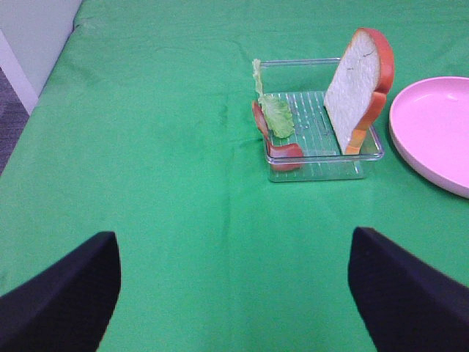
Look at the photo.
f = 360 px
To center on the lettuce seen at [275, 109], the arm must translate right.
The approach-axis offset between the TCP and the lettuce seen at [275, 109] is 15.4 inches.
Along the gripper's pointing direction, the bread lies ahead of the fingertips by 12.8 inches.
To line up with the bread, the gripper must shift right.
